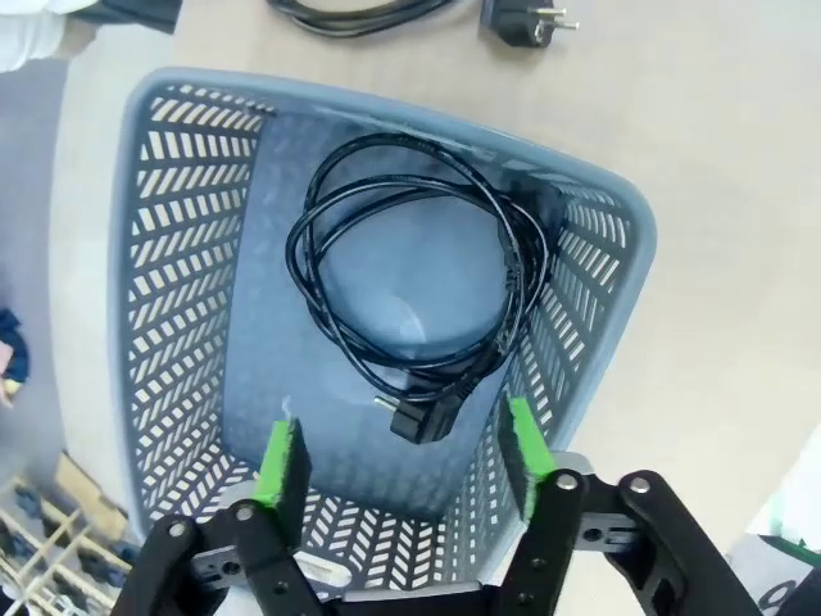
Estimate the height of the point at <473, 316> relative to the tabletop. 0.0 centimeters
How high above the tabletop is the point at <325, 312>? 1.8 centimeters
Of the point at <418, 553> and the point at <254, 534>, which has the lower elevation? The point at <418, 553>
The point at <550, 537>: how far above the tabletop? 22.1 centimeters
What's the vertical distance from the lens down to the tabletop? 28.7 centimeters
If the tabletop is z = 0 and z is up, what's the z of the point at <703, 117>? 0.0 centimeters
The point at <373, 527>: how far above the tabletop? 2.6 centimeters
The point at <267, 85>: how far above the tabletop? 12.3 centimeters
